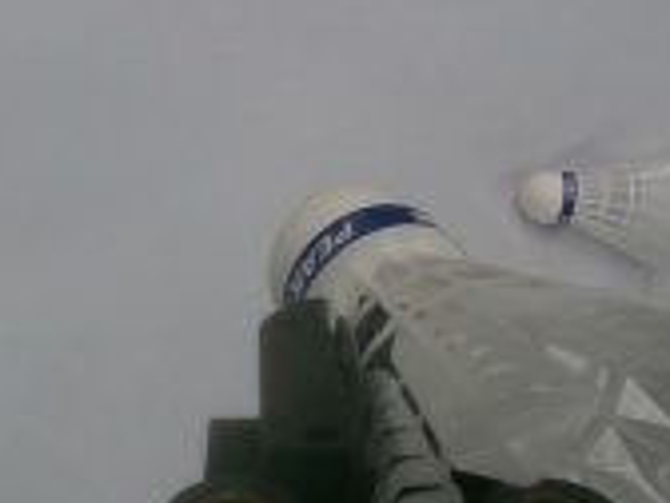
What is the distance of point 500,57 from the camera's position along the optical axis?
483 mm

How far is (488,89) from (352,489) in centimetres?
41.5

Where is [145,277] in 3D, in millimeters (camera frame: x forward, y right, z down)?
(353, -79, 11)

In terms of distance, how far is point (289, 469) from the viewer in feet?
0.250

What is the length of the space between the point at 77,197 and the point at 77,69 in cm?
6.3

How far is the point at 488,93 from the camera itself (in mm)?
468

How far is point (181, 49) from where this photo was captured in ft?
1.333

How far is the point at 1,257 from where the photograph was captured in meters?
0.332

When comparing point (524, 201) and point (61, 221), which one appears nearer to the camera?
point (61, 221)

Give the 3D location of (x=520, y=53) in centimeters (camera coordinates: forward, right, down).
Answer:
(49.0, 9.9, -10.6)

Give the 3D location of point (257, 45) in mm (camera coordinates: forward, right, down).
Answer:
(424, -38, -98)

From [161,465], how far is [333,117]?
0.188 metres

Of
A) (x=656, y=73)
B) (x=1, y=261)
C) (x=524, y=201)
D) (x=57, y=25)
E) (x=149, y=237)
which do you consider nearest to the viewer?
(x=1, y=261)

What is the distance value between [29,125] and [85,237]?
55 millimetres

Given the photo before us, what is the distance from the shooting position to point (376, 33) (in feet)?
1.498

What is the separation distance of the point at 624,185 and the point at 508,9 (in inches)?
5.28

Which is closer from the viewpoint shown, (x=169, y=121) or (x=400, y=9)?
(x=169, y=121)

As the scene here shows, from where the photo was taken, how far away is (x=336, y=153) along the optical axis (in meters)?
0.416

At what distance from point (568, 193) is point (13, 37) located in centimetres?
26.3

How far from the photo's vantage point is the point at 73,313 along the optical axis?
334mm

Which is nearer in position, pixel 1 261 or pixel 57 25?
pixel 1 261

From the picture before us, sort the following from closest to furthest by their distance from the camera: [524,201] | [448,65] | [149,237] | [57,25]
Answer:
[149,237], [57,25], [524,201], [448,65]

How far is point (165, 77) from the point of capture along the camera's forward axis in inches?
15.60
